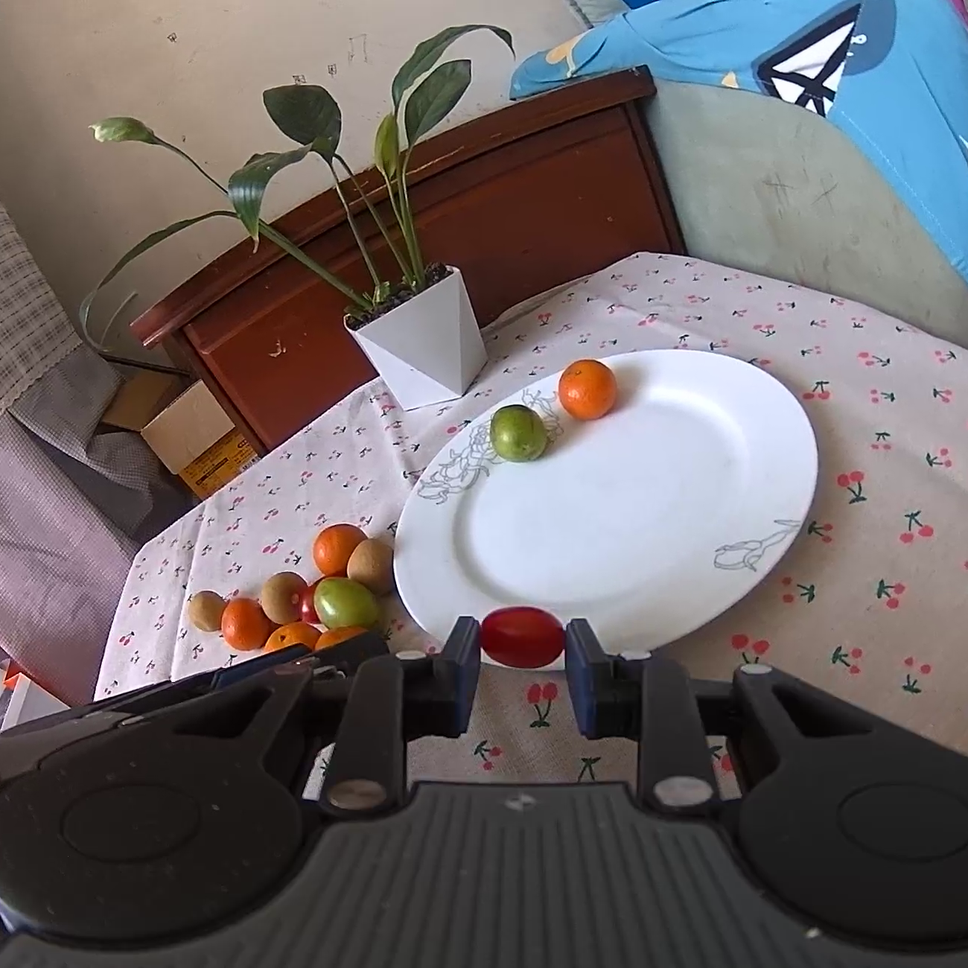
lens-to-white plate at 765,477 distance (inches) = 8.5
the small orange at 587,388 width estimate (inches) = 1.3
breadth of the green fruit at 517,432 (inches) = 1.2
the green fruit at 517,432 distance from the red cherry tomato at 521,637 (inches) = 6.4
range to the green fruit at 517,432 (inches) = 11.2
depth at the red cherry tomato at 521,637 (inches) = 5.3
